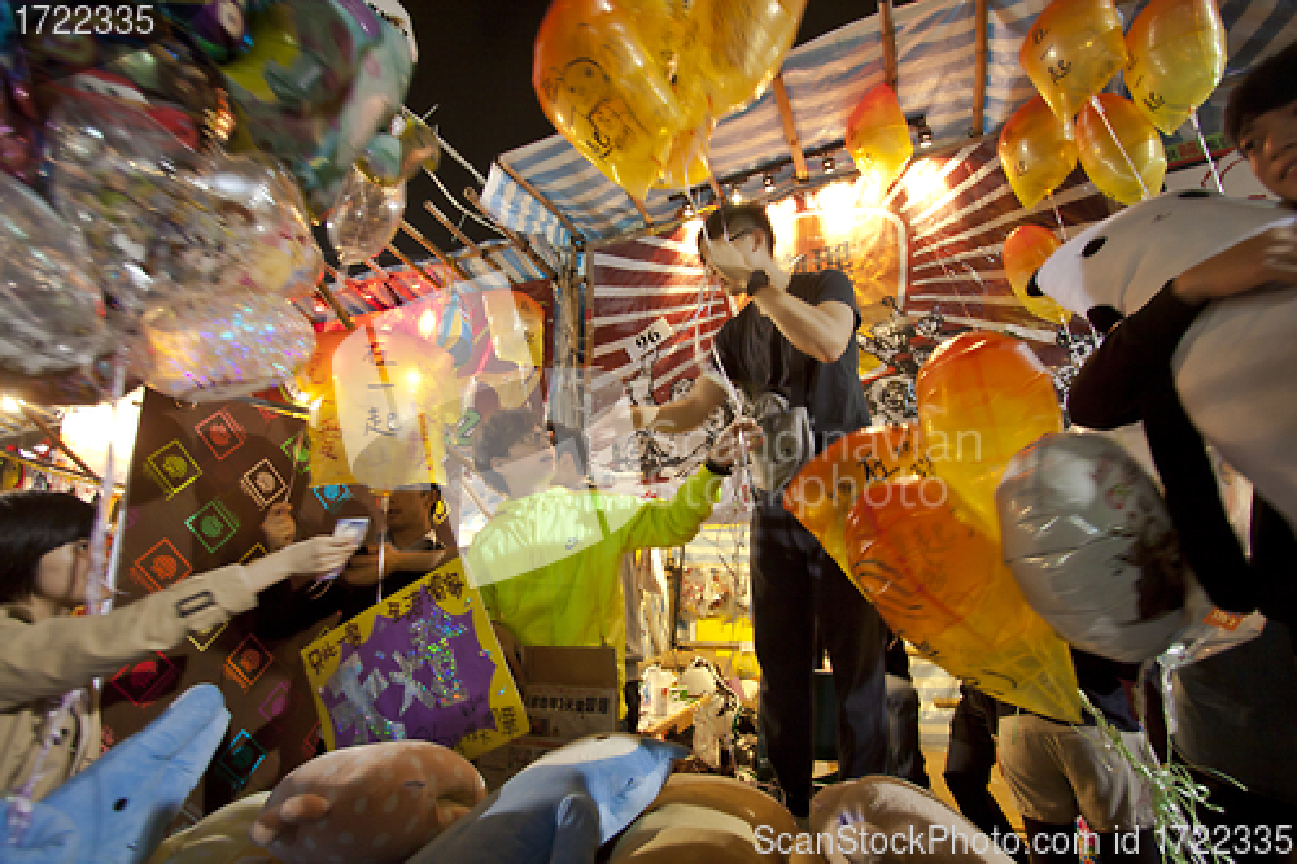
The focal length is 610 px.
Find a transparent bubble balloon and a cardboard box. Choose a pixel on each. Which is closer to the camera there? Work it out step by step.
Transparent bubble balloon: pixel (224, 346), depth ≈ 141.7 cm
Cardboard box: pixel (559, 707), depth ≈ 156.9 cm
Compare the depths: 141.7 < 156.9
Answer: transparent bubble balloon
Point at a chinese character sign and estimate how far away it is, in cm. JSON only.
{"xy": [418, 673], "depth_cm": 141.6}
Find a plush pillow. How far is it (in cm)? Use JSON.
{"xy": [714, 826], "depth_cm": 110.7}
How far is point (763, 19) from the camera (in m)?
1.506
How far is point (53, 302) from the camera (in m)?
1.113
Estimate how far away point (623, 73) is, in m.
1.482
